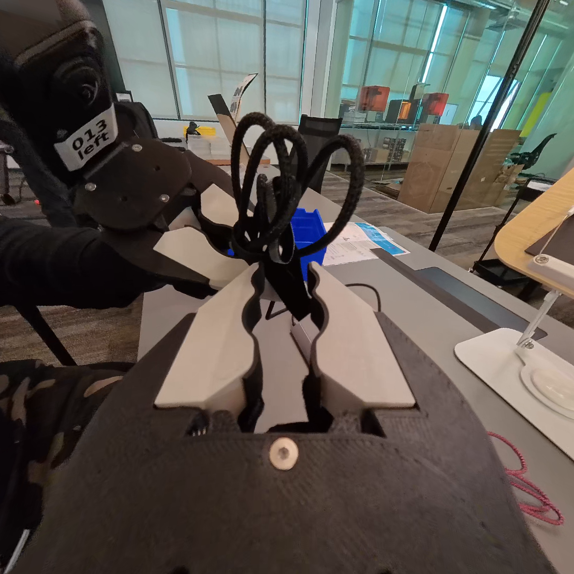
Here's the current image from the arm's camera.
Looking through the camera, the blue bin @ 307,230 is about 67.2 centimetres away.
In this image, the depth of the point at 484,174 is roughly 313.9 centimetres.
Comparing the point at 165,67 and the strap @ 285,288, the smaller distance from the camera belongs to the strap @ 285,288.
Of the point at 560,442 and the point at 516,125, the more remote from the camera is the point at 516,125.
In the real scene, the strap @ 285,288 and the blue bin @ 307,230 are separated by 55.1 centimetres, point to point.
From the lens, the point at 54,403 is about 30.0 centimetres away.
